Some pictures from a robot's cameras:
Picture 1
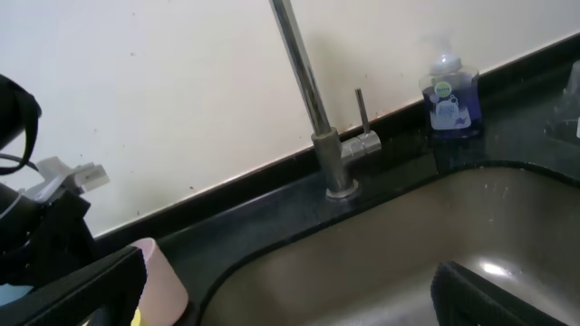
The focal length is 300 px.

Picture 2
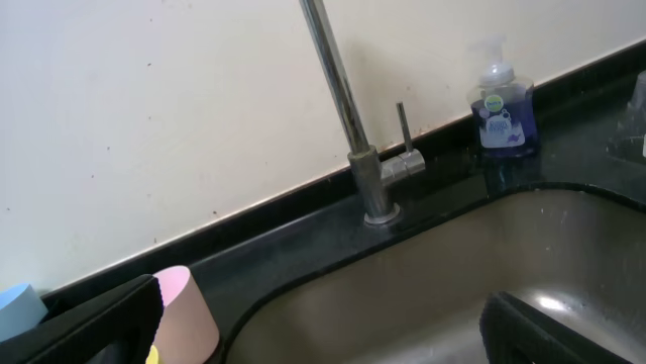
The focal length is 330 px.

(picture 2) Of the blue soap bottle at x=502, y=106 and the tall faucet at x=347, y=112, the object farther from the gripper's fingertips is the blue soap bottle.
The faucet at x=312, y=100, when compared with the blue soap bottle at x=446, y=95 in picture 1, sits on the left.
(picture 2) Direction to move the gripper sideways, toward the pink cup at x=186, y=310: left.
